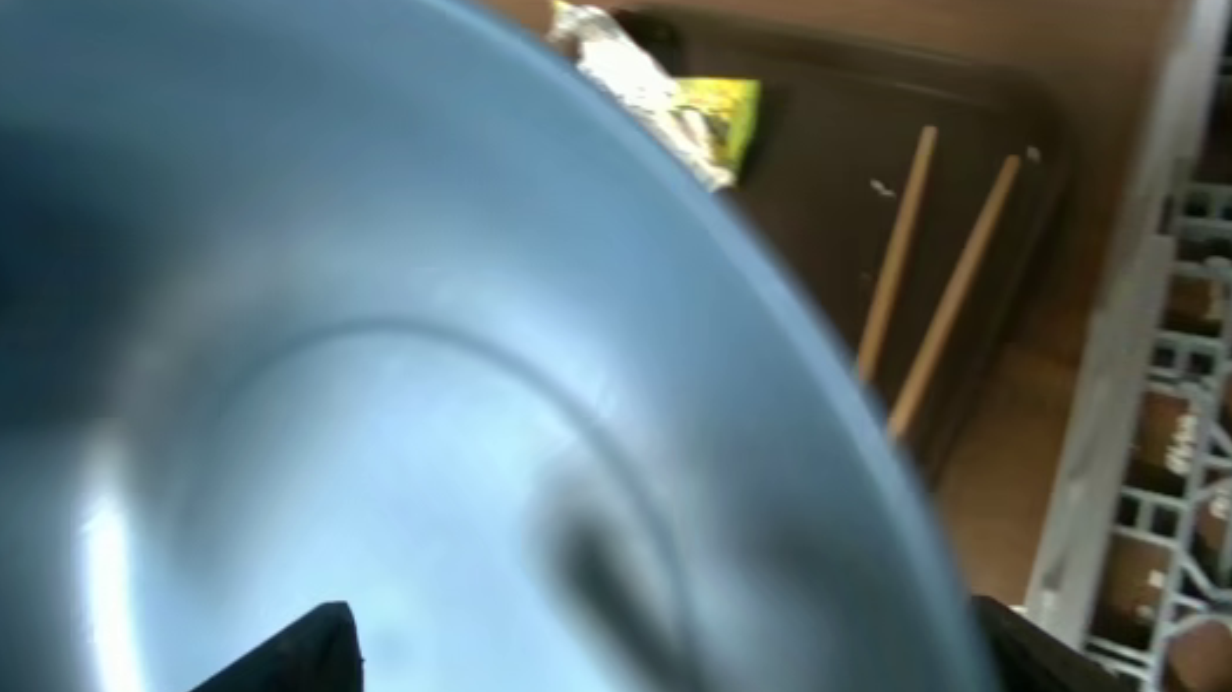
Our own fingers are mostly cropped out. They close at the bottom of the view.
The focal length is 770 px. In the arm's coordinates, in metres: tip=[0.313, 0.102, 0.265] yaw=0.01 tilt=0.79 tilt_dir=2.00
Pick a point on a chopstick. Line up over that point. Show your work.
Chopstick: pixel (930, 353)
Going straight down, the gripper lands at: (896, 624)
Error right in the image ≈ 0.023 m
Error up in the image ≈ 0.122 m
Image right, in the arm's axes = (cos(yaw), sin(yaw)) = (cos(0.01), sin(0.01)) = (1.000, 0.010)
Image up, in the arm's axes = (-sin(yaw), cos(yaw)) = (-0.010, 1.000)
Move = error right × image right + error up × image up = 0.023 × (1.000, 0.010) + 0.122 × (-0.010, 1.000) = (0.022, 0.122) m
New position = tip + move = (0.313, 0.102) + (0.022, 0.122) = (0.335, 0.224) m
Length of the move = √(0.022² + 0.122²) = 0.124 m
Lined up before moving (within 0.02 m)? 0.124 ≥ 0.02, so no
